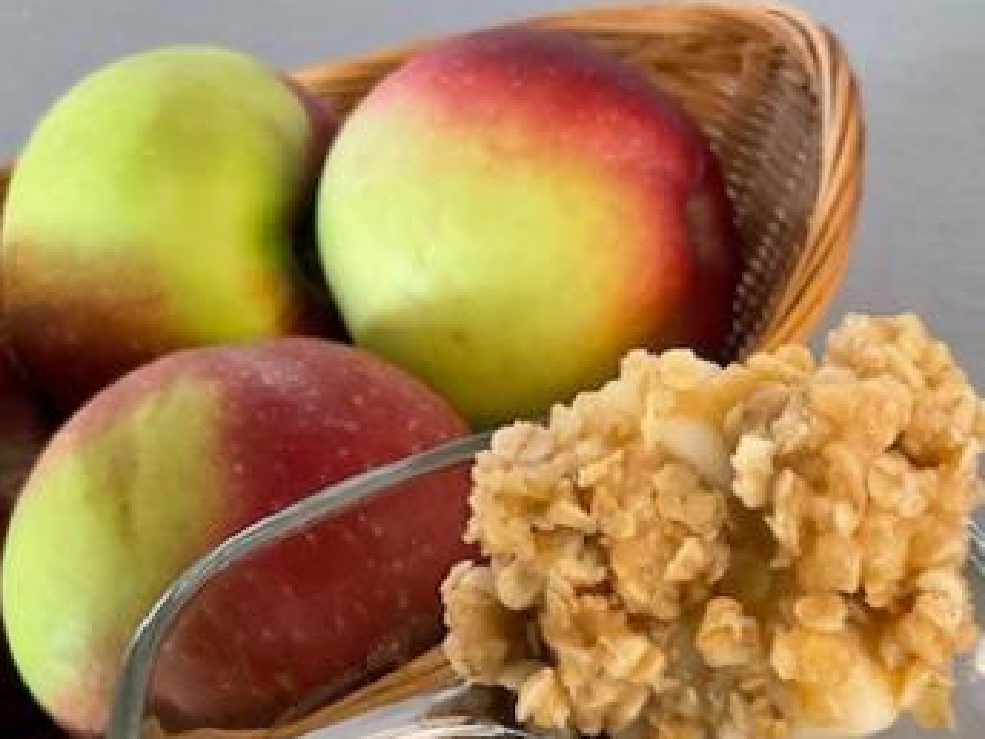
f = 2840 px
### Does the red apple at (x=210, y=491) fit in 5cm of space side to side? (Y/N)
N.

